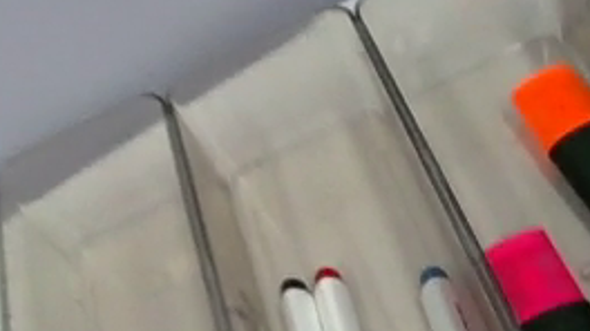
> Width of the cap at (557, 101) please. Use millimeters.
26 millimeters
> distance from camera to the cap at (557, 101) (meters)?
0.318 meters
